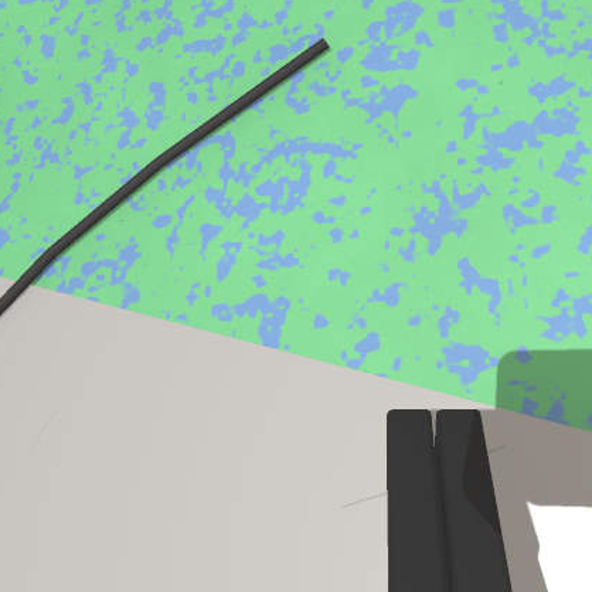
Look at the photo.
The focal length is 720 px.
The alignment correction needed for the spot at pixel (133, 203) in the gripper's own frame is 8.4 cm left and 0.7 cm up.
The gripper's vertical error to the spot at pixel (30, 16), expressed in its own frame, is 4.8 cm up.
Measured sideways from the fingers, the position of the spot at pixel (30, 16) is 13.4 cm left.
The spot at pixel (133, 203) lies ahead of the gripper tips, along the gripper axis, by 9.2 cm.
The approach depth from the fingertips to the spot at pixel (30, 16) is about 15.9 cm.
